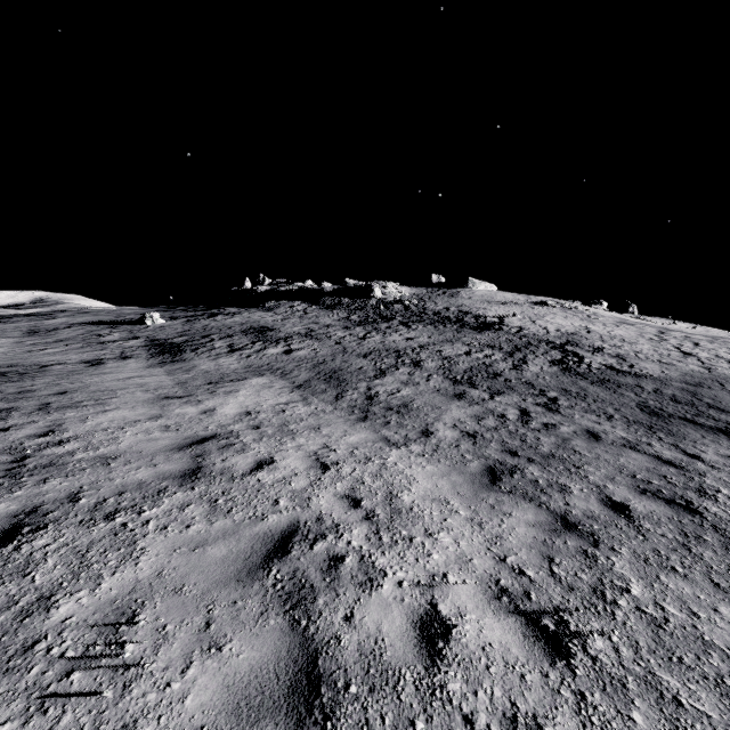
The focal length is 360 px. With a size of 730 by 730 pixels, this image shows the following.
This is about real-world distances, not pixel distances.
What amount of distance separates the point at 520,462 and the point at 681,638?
4058 mm

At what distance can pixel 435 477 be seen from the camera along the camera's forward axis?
6.55m

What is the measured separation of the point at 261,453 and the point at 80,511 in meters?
2.85

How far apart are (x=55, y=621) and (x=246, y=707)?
6.39ft

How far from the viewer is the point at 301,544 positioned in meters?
4.32

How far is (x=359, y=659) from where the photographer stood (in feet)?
9.65

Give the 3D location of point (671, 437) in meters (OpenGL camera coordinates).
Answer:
(7.93, -1.87, -9.45)

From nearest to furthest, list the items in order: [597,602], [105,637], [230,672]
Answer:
1. [230,672]
2. [105,637]
3. [597,602]

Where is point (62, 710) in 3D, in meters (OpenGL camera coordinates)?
(-2.06, -2.35, -2.48)

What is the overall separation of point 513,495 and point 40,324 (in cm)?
4024

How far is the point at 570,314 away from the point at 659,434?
111ft

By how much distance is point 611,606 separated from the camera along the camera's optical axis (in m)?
3.70

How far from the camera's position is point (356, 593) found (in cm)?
362

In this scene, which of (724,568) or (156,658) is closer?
(156,658)

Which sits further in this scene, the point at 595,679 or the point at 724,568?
the point at 724,568

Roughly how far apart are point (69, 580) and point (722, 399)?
17903 millimetres

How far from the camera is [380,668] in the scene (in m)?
2.88

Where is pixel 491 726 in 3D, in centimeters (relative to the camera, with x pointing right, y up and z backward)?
(87, -249, -251)

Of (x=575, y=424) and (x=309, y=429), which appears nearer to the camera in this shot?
(x=309, y=429)

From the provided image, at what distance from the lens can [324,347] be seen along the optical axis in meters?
20.8

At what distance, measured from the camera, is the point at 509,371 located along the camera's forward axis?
1617 centimetres

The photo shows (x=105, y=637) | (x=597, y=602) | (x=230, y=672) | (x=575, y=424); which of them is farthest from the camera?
(x=575, y=424)

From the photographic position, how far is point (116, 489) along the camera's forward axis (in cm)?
536
